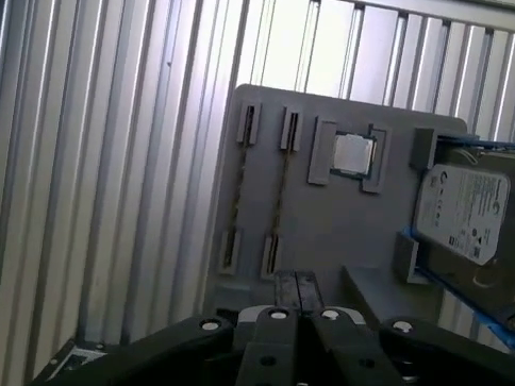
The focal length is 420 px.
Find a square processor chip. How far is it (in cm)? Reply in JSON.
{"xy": [354, 152], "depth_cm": 35.5}
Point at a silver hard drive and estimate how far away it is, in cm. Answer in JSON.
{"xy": [478, 213], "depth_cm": 27.2}
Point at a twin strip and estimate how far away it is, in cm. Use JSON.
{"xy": [279, 206], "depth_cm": 36.1}
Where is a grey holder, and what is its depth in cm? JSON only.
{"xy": [334, 228], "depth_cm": 36.7}
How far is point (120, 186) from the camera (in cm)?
36.4
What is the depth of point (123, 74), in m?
0.360
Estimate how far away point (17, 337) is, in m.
0.368
